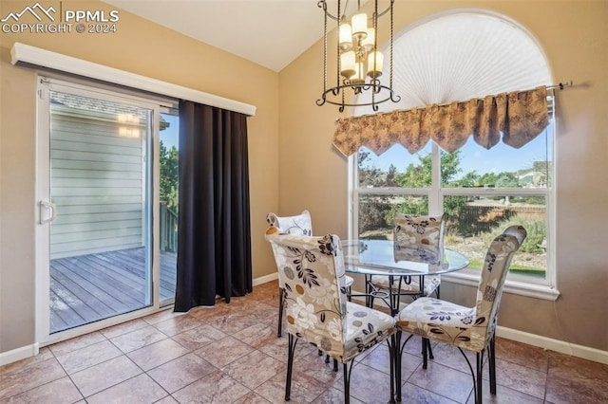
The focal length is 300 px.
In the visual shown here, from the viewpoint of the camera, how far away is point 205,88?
10.6 ft

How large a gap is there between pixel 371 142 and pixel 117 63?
96.6 inches

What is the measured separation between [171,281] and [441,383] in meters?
2.62

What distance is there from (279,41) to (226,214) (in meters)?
2.10

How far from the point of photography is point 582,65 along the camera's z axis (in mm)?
2154

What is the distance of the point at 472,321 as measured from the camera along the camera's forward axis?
5.17 ft

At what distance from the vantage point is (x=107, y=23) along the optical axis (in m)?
2.53

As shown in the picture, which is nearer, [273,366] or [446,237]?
[273,366]

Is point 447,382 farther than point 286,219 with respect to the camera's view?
No

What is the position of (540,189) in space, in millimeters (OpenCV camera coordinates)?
(1913, -104, 2428)

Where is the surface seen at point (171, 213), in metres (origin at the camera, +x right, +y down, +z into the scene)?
(-1.37, 0.12, 3.09)

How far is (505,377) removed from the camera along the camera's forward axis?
195 cm

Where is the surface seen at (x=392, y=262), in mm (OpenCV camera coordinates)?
(610, 415, 2059)

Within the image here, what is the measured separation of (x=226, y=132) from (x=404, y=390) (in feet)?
9.19

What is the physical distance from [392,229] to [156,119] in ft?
8.72

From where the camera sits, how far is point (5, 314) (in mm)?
2107

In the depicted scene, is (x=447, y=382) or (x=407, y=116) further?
(x=407, y=116)

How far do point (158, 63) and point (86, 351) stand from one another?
2.54 metres

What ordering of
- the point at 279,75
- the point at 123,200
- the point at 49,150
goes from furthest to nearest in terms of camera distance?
the point at 279,75 → the point at 123,200 → the point at 49,150

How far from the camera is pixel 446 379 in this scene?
1.93 meters

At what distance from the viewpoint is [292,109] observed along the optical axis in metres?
3.90

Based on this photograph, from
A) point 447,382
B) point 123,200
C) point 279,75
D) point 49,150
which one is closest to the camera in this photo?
point 447,382

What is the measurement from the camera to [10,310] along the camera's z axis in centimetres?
213
